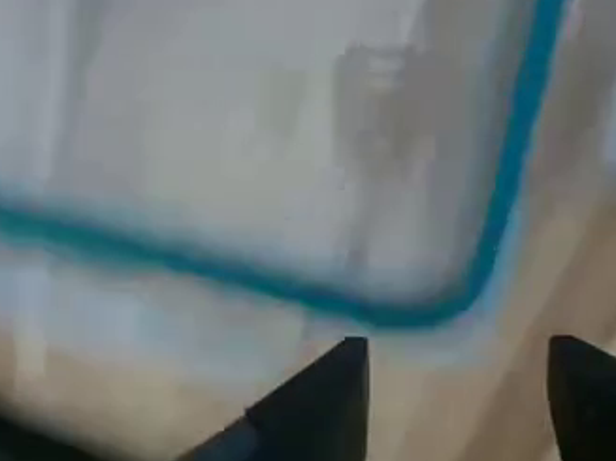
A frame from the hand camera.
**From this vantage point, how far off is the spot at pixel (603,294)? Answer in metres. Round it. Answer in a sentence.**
The distance between the lens and the spot at pixel (603,294) is 0.13 metres.

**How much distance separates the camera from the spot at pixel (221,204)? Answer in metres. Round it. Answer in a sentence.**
The camera sees the spot at pixel (221,204) at a depth of 0.16 metres.

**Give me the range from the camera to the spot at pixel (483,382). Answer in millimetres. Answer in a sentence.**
The depth of the spot at pixel (483,382) is 152 millimetres.

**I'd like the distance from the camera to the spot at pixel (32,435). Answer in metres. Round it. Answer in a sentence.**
Along the camera's viewing axis, the spot at pixel (32,435) is 0.21 metres out.

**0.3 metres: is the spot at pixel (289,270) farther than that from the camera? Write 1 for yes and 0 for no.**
0

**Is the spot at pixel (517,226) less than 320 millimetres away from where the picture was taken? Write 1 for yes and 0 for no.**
1

